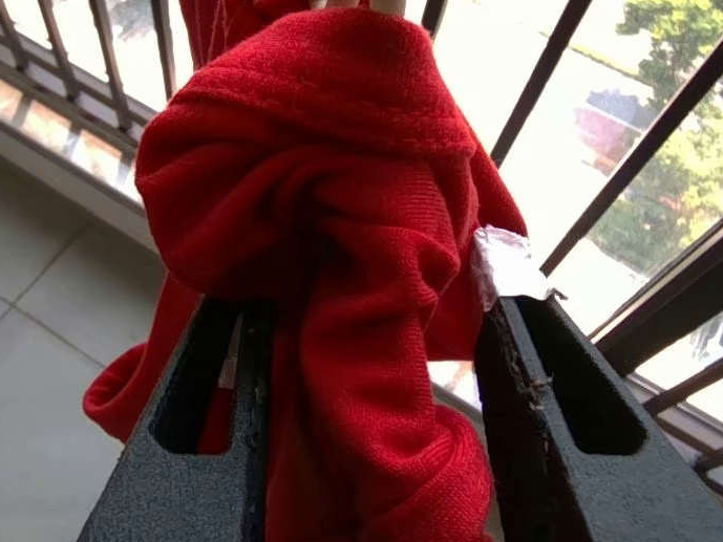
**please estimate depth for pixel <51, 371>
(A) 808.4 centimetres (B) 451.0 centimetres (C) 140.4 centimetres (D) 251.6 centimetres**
C

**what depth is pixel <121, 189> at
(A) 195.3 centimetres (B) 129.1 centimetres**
B

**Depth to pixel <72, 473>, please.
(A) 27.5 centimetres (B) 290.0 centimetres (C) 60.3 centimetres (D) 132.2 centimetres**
D

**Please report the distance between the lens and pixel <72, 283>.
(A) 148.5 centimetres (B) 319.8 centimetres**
A

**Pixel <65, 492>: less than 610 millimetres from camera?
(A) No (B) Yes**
A

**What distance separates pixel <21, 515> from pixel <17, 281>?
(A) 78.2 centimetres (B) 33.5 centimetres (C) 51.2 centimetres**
C

